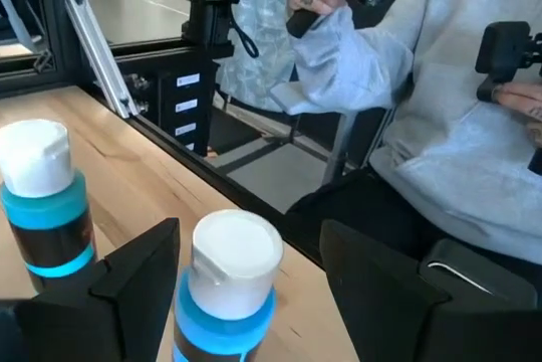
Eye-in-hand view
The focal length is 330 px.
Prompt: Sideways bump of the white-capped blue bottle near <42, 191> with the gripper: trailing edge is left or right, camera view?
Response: Right.

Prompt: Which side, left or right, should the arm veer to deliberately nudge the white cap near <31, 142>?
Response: Left.

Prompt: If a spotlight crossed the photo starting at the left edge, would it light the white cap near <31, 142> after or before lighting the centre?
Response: Before.

